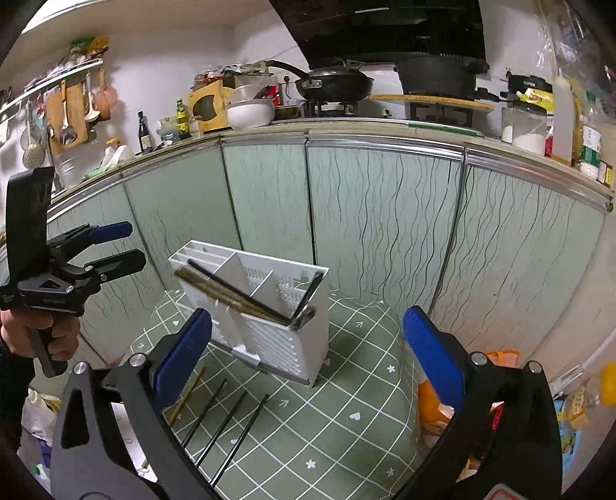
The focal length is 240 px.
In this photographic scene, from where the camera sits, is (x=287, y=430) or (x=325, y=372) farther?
(x=325, y=372)

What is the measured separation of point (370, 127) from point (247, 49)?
1.358 m

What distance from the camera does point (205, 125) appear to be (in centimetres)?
110.9

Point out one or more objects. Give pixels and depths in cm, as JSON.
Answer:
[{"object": "green mat", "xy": [347, 415], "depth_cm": 27.1}]

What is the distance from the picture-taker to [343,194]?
26.15 inches

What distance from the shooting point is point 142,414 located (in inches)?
1.62

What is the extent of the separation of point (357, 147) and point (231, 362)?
1.846ft

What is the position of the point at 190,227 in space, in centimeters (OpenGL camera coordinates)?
(-47.6, 7.8, -90.1)

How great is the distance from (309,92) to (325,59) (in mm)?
409

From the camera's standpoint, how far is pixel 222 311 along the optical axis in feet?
0.940

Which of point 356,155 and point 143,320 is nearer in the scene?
point 356,155

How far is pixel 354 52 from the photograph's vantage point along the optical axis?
82.5 cm

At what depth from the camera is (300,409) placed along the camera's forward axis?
0.286m

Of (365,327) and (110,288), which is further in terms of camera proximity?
(110,288)

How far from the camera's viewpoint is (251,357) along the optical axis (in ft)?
1.084

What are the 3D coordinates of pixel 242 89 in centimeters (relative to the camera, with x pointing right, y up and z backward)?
(-23.6, 59.0, -72.7)

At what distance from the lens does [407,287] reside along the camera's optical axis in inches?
26.12

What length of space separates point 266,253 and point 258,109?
0.612 metres
